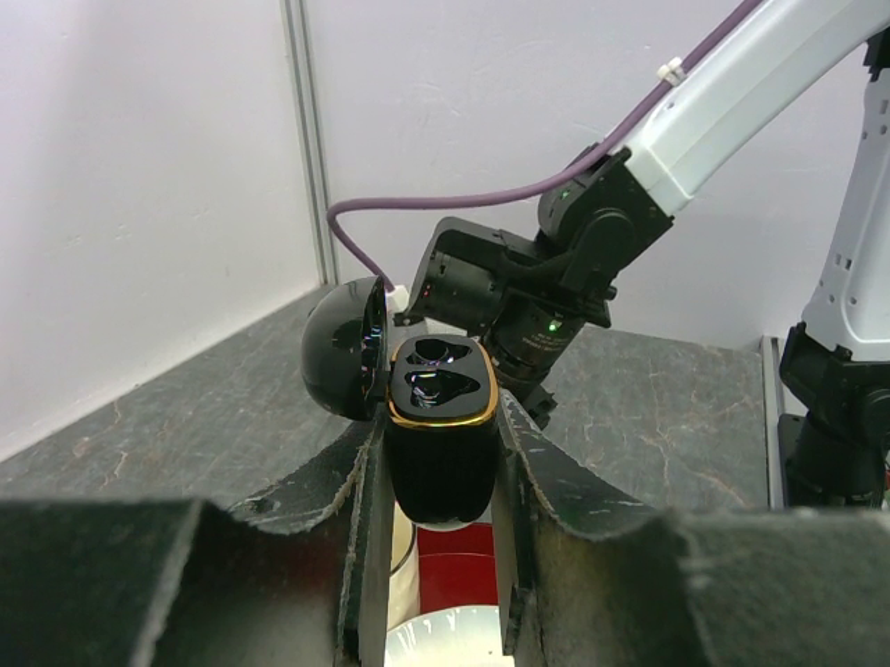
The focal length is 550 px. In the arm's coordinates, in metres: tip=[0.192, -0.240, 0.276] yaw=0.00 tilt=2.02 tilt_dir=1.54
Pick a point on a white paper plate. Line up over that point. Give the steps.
White paper plate: pixel (462, 635)
Spot straight below the gripper: (446, 403)
Offset right in the image: about -0.007 m (as if seen from straight overhead; perspective puts the point's pixel right of the landing spot)
Offset up in the image: about 0.092 m (as if seen from straight overhead; perspective puts the point's pixel below the landing spot)
Image right, in the arm's axes = (cos(yaw), sin(yaw)) = (cos(0.00), sin(0.00)) = (1.000, 0.000)
Image up, in the arm's axes = (-sin(yaw), cos(yaw)) = (0.000, 1.000)
Move = offset right * image right + offset up * image up = -0.007 * (1.000, 0.000) + 0.092 * (0.000, 1.000) = (-0.007, 0.092) m
Goal = tip + move = (0.192, -0.240) + (-0.007, 0.092) = (0.185, -0.148) m
Distance to move = sqrt((-0.007)^2 + 0.092^2) = 0.092 m
Lined up to begin with (within 0.02 m)? 0.092 >= 0.02, so no
